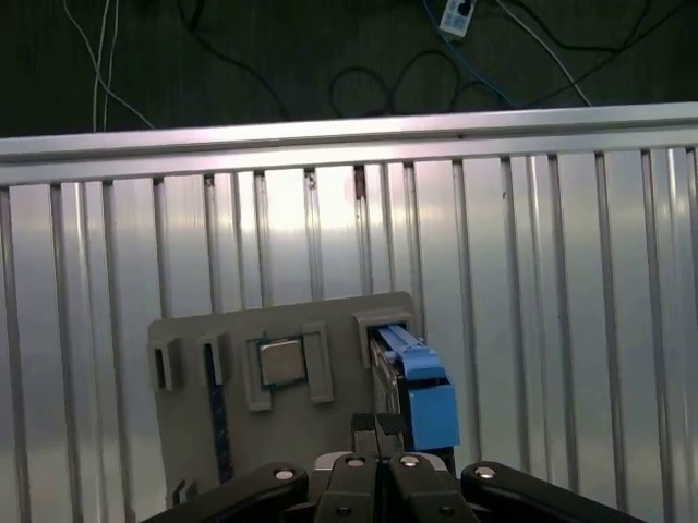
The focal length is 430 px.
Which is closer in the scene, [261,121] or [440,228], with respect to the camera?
[440,228]

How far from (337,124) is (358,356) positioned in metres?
0.185

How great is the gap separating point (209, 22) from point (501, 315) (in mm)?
1188

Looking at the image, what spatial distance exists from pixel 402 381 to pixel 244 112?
1.126 metres

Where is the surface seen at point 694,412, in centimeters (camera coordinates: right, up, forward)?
(29.1, -12.2, 35.8)

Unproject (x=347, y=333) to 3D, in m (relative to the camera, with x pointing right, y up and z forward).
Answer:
(0.001, -0.053, 0.337)

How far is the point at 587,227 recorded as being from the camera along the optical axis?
35.7cm

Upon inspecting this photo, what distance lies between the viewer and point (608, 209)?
0.357 metres

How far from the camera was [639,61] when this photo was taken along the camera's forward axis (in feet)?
4.054

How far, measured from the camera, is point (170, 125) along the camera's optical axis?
116.4cm

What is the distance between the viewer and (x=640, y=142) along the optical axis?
35.6 cm

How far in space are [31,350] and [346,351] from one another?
248mm

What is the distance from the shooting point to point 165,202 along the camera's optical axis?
0.344m

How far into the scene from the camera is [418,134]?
1.156 ft

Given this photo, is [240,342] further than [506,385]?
No

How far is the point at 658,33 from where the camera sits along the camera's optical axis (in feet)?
4.067

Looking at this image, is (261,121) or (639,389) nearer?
(639,389)

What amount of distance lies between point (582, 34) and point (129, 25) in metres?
1.269

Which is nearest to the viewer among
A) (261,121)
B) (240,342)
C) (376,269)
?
(240,342)

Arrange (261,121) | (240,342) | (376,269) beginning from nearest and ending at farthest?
(240,342) < (376,269) < (261,121)

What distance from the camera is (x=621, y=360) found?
35.5 cm

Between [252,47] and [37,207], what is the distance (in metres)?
0.999

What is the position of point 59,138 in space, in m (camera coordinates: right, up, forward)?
(-0.226, 0.101, 0.337)
